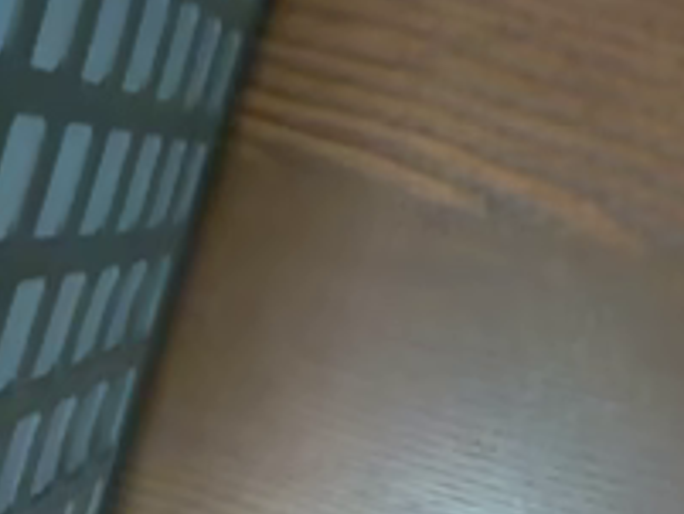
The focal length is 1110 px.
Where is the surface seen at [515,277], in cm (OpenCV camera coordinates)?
(6.0, 0.7, 38.1)

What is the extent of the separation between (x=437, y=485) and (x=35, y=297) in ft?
0.52

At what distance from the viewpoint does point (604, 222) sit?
14.66 inches

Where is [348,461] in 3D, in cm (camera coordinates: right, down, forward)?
(0.5, 7.0, 39.8)

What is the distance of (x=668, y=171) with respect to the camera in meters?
0.37

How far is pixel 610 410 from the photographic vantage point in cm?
37.3

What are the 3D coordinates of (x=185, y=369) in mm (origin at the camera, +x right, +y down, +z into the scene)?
(-51, 39, 413)

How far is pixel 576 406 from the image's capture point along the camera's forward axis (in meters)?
0.38

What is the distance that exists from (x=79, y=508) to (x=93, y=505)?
1.1cm

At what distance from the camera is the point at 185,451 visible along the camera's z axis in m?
0.41

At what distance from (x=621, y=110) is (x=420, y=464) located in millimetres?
140

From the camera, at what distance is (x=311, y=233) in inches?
15.75

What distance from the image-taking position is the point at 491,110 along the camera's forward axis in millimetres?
382

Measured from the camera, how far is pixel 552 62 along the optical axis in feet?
1.23

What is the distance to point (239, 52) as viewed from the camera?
38.8 centimetres
